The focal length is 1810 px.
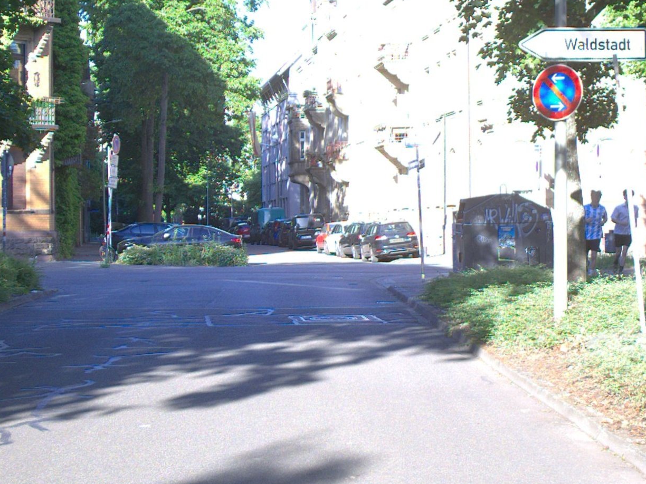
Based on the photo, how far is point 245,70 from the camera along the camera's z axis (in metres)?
79.2

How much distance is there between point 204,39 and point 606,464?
225ft

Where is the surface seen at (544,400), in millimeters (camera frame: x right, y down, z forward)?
(1931, 1374, 15785)

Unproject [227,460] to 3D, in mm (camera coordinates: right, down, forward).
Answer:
(-608, 1389, 11552)

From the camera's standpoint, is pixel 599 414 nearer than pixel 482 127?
Yes

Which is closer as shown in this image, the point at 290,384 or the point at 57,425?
the point at 57,425

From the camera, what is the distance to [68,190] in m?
62.3

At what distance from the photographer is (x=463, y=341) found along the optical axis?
22786 millimetres

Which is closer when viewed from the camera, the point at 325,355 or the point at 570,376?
the point at 570,376

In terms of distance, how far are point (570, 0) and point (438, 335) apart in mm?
4849

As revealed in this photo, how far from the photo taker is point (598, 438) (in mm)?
13005

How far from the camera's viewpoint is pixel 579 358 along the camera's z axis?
18.0 metres

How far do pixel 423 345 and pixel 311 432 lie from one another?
913 cm

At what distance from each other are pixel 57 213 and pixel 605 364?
44.7m

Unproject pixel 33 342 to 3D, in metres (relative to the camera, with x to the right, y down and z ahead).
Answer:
(-3.72, 1.28, 23.18)

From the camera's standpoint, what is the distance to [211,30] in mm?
79377

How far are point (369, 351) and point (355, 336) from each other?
2.90 m

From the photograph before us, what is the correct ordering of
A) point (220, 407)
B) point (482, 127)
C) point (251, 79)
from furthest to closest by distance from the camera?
1. point (251, 79)
2. point (482, 127)
3. point (220, 407)

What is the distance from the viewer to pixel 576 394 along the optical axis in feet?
49.2

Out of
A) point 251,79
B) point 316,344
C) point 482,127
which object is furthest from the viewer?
point 251,79

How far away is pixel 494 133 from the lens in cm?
6385

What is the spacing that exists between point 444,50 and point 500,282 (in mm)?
48210

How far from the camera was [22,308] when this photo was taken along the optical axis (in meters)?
30.7
